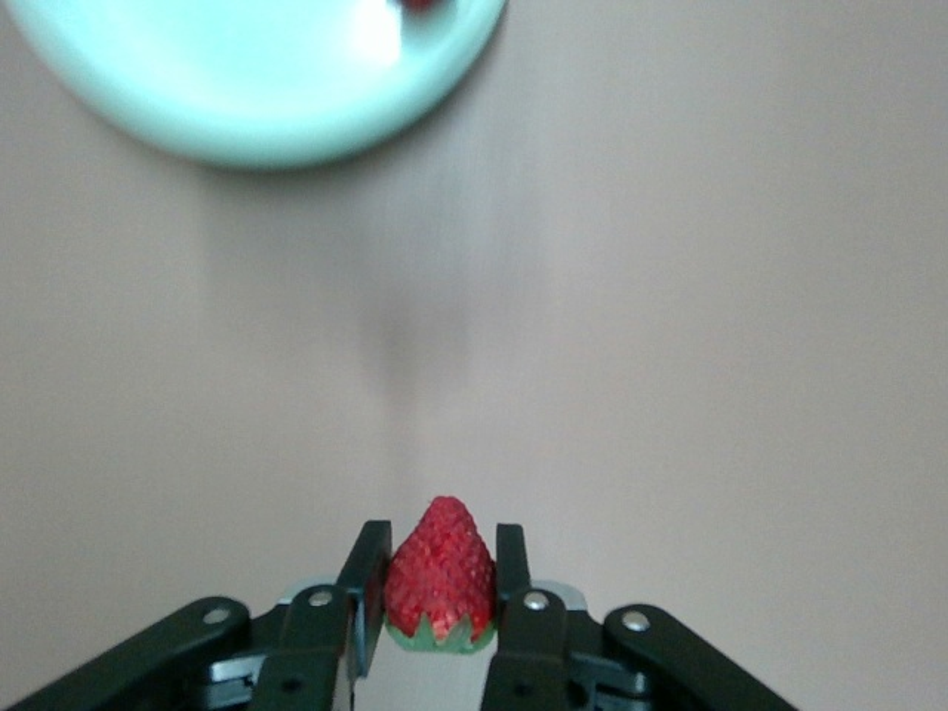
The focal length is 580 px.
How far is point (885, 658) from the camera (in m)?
0.273
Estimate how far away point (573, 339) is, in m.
0.255
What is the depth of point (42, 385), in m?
0.238
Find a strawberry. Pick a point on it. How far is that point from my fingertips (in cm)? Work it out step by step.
Where the fingertips would meet: pixel (442, 578), depth ≈ 16.4 cm
Strawberry: pixel (440, 575), depth ≈ 13.3 cm
Ahead = object depth − fingertip depth = 13.3 − 16.4 = -3.1 cm
Right of the fingertips ≈ 0.1 cm
Down from the fingertips ≈ -1.3 cm
Distance = √(ahead² + right² + down²) = √((-3.1)² + 0.1² + (-1.3)²) = 3.4 cm
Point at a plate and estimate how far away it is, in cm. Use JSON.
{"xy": [224, 89], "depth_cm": 22.7}
